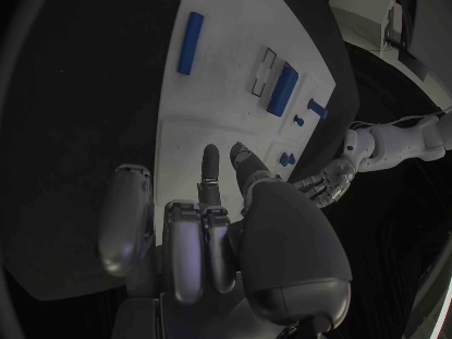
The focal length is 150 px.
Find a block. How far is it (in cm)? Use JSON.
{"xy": [281, 88], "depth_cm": 18.9}
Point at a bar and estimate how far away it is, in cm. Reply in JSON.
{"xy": [190, 43], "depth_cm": 10.8}
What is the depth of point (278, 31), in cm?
15.5
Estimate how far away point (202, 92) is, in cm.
15.8
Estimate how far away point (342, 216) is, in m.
0.90
